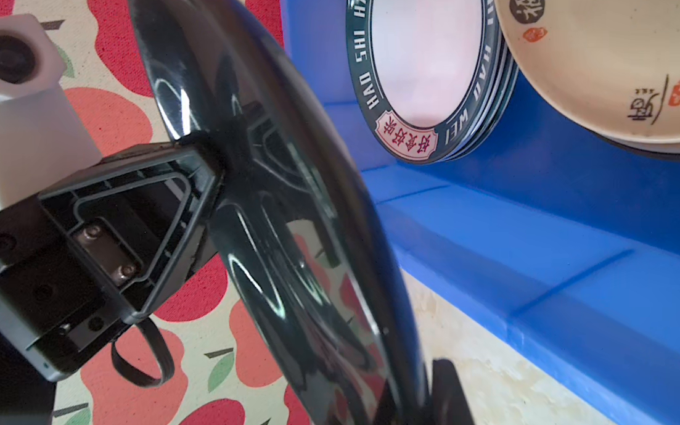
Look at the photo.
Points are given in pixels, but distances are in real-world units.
What's the as-the-crow-flies distance from the spot at pixel (504, 208) to the spot at pixel (56, 312)?
Answer: About 0.23 meters apart.
Quick one: depth of the spot at pixel (56, 312)?
Answer: Estimated at 0.20 meters.
From this vantage point, how far off is the spot at pixel (659, 20)?
Answer: About 0.14 meters.
From where the camera sits, does the spot at pixel (196, 304) lie nearer than the spot at pixel (646, 377)? Yes or no?
Answer: No.
Compared with the spot at pixel (275, 298), is the spot at pixel (504, 208) closer to the camera? Yes or no?
Answer: No.
